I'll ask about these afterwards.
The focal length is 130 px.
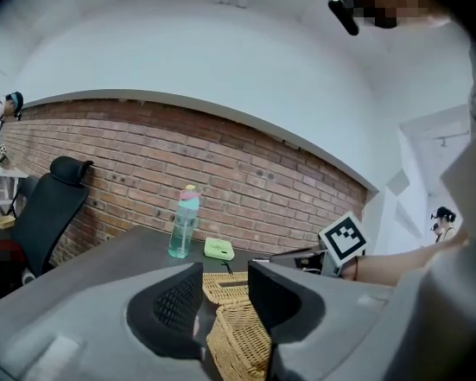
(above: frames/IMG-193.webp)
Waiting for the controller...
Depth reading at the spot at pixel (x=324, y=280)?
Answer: 0.065 m.
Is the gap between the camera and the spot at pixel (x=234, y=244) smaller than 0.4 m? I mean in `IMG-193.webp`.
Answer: No.
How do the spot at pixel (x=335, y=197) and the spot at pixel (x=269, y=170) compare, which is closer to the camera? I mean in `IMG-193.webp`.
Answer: The spot at pixel (x=269, y=170).
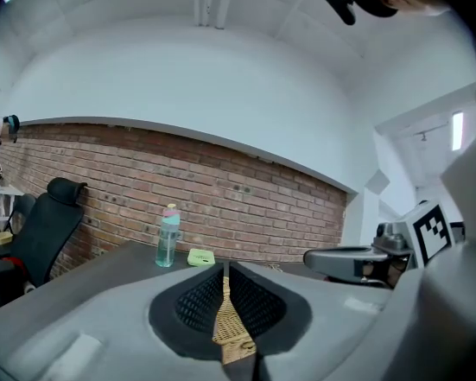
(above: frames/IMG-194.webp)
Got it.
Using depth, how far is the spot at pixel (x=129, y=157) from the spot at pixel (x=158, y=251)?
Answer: 0.613 m.
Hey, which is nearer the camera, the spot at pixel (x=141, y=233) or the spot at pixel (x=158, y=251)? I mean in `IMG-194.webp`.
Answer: The spot at pixel (x=158, y=251).
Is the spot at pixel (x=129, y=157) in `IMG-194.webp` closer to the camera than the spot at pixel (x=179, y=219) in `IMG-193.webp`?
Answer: No.
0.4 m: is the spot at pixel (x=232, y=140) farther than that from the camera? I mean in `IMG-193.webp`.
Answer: Yes.
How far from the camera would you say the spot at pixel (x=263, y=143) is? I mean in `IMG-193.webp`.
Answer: 0.749 m.
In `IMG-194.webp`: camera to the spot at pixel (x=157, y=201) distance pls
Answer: 0.678 m.
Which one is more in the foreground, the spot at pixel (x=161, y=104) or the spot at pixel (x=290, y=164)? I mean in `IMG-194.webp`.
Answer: The spot at pixel (x=161, y=104).
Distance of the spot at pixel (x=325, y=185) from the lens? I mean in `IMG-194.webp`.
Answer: 1.056 m.
